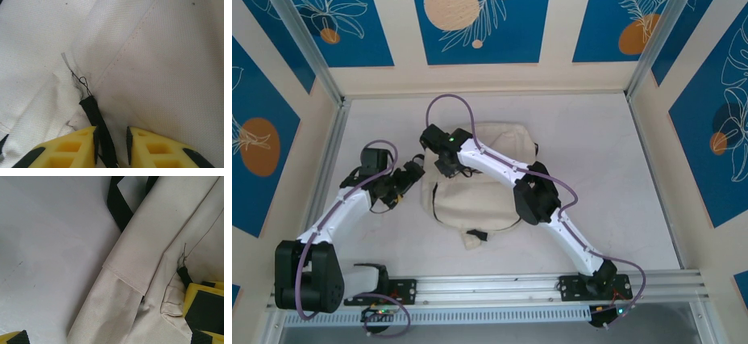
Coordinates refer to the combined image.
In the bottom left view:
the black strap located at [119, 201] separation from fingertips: 13.2 centimeters
